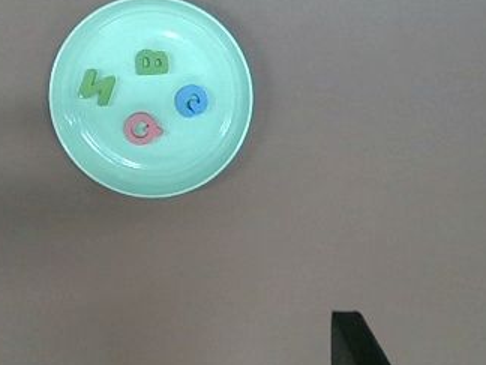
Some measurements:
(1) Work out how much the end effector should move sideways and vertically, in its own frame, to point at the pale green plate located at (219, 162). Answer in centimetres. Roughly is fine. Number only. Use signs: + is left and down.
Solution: [-4, 4]
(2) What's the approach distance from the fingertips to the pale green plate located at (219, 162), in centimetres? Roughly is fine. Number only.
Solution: 41
